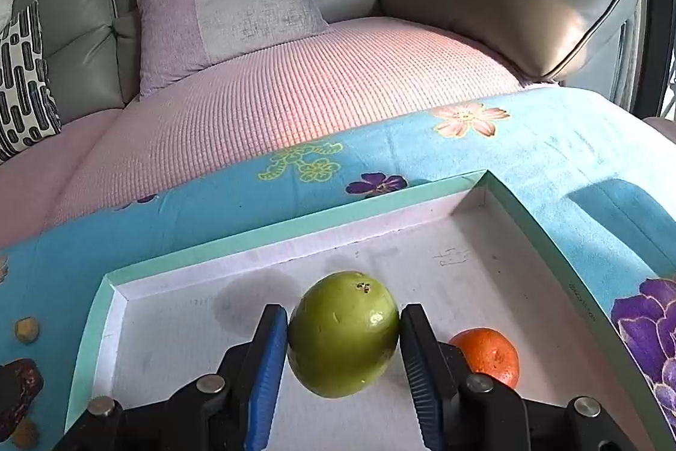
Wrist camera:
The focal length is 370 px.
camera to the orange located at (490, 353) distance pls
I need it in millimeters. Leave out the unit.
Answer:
143
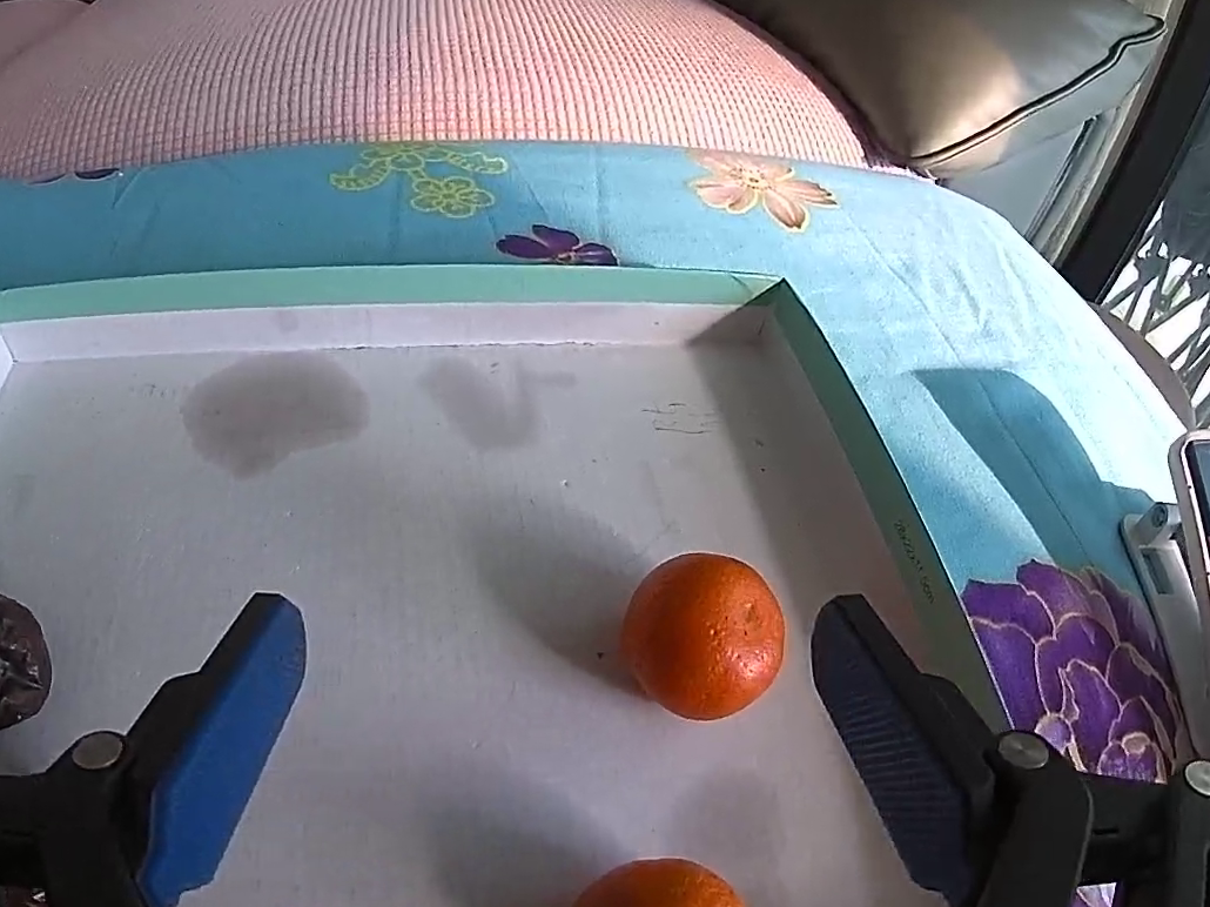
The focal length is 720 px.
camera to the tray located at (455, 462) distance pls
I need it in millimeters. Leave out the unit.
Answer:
210
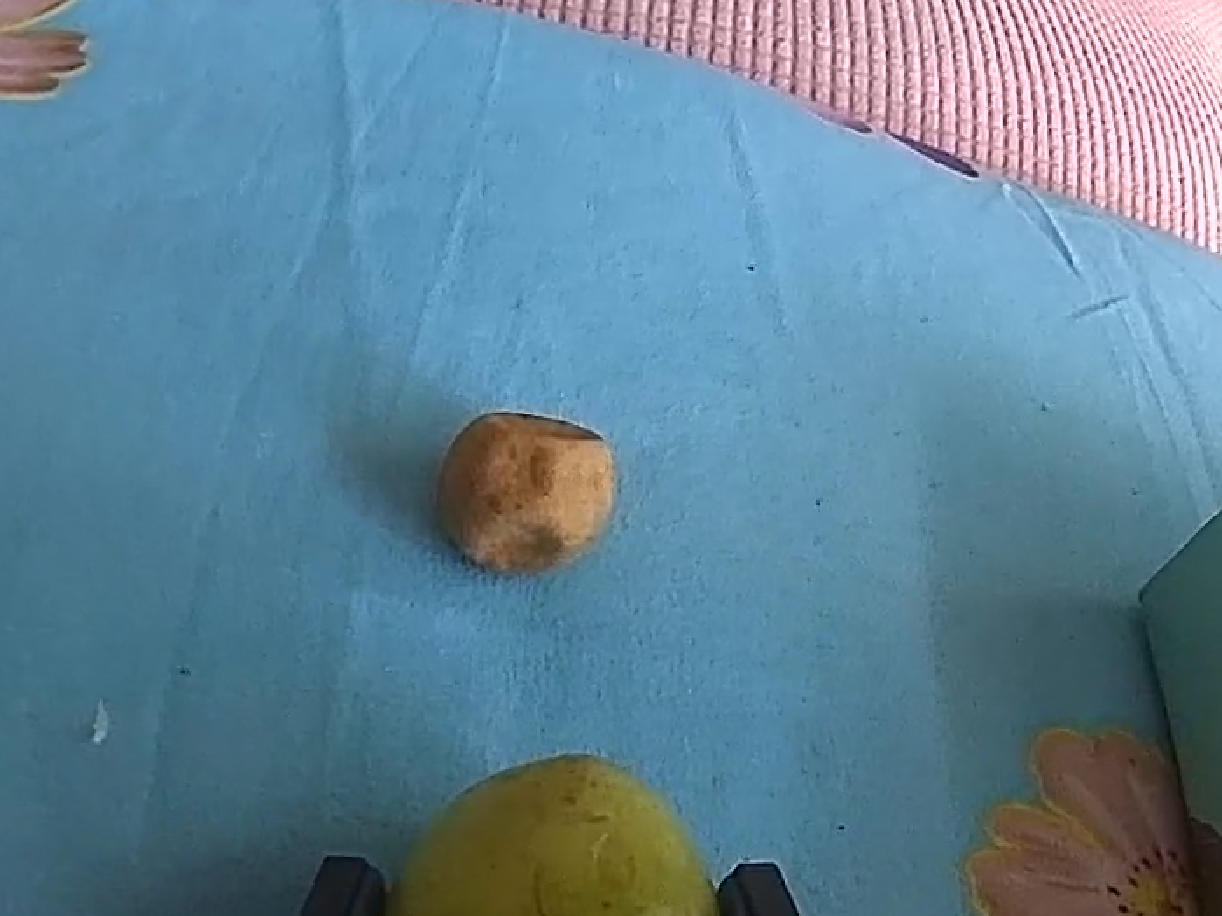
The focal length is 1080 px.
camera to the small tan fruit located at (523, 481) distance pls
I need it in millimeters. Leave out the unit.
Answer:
147
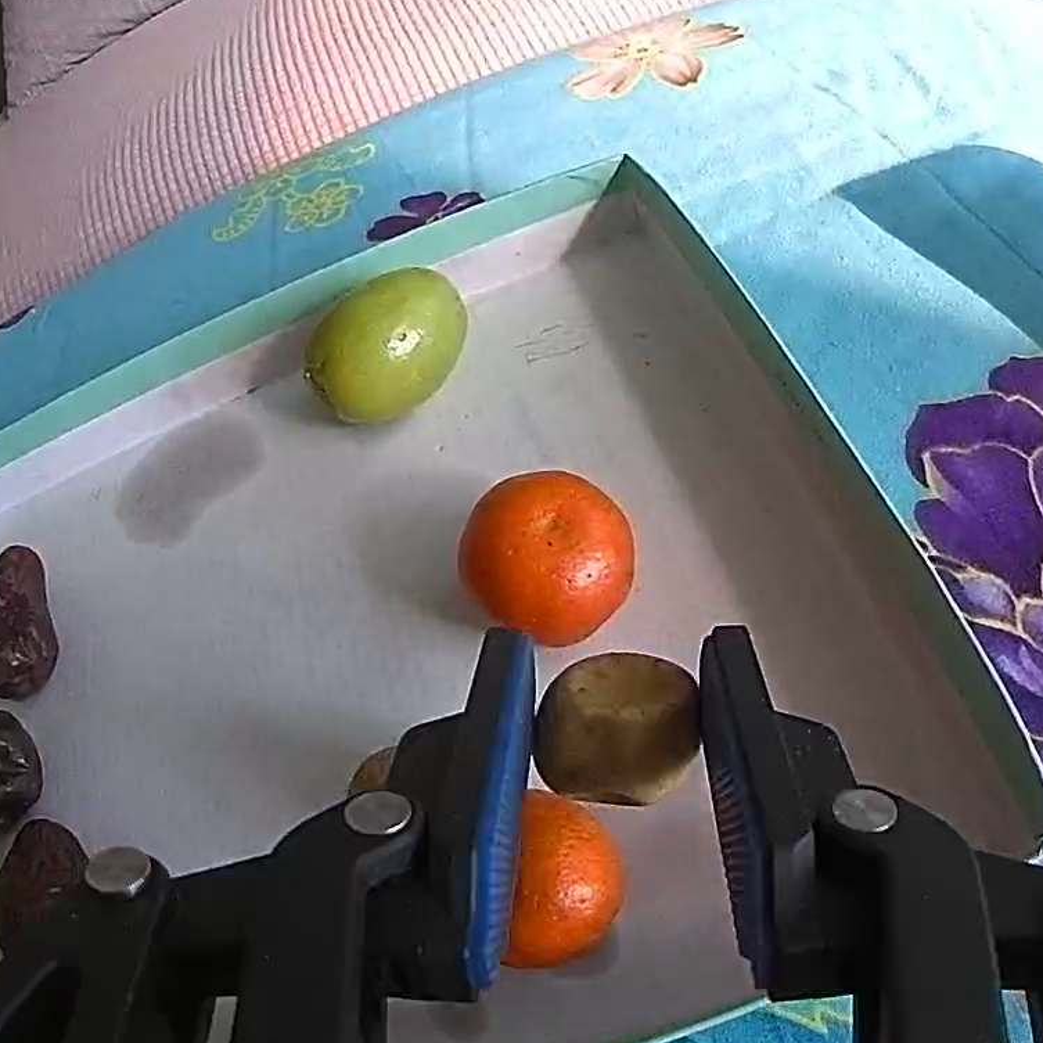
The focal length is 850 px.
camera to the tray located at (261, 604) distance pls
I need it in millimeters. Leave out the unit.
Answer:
220
